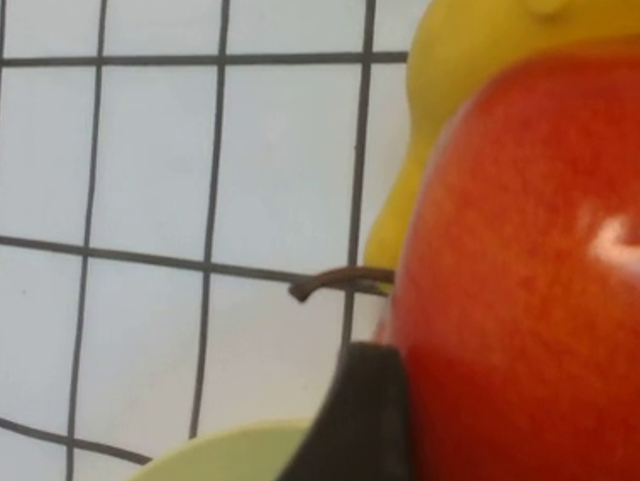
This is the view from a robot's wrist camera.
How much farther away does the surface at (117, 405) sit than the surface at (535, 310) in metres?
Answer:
0.153 m
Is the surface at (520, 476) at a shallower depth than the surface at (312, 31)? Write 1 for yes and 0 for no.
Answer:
1
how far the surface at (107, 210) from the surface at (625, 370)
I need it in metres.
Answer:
0.178 m
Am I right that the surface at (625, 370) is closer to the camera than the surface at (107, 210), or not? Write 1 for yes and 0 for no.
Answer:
1
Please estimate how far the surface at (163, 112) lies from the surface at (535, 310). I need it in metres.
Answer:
0.158 m
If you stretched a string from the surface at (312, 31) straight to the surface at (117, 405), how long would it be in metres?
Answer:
0.102 m
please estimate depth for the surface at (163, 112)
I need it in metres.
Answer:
0.239 m
